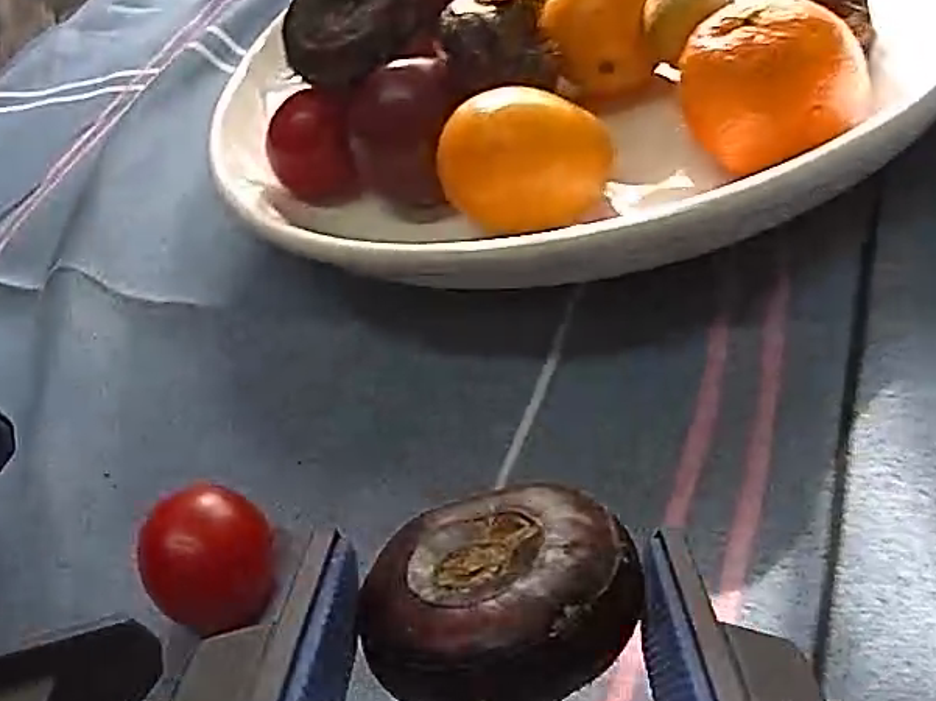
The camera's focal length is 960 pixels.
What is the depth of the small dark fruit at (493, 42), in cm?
25.7
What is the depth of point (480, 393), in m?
0.22
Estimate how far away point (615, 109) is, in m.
0.27
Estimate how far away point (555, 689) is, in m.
0.11
